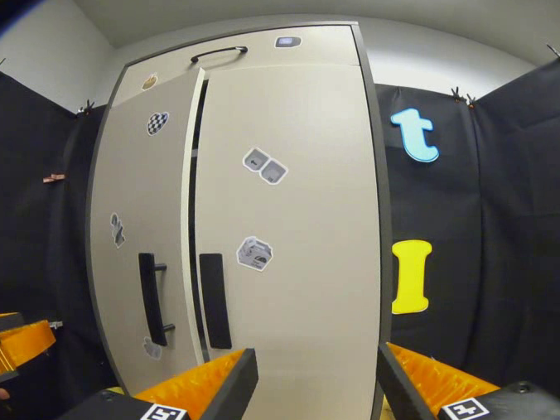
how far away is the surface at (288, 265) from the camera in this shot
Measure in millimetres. About 344 millimetres from the camera.
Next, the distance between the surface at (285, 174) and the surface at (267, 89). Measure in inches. ~6.9 inches
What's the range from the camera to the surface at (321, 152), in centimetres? Close to 36.4 centimetres.
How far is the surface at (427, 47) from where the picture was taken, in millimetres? Maybe 1163 millimetres.
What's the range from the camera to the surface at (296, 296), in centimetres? Maybe 33.7 centimetres.
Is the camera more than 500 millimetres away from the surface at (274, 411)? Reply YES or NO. NO
